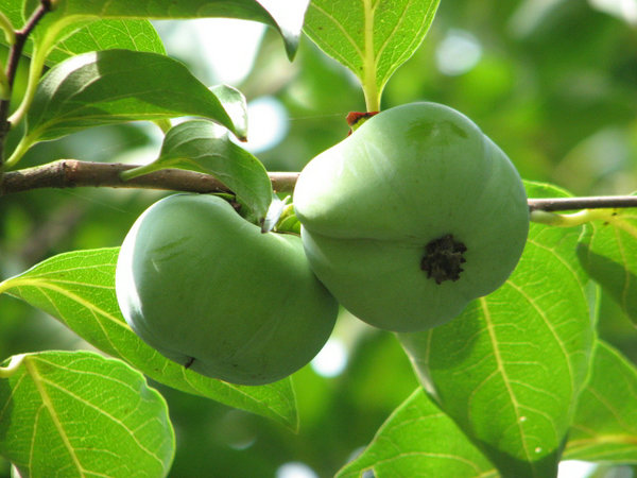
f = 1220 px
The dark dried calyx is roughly 0.012 metres across.
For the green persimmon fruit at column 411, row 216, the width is 0.055 metres.
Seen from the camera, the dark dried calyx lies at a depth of 0.295 metres.
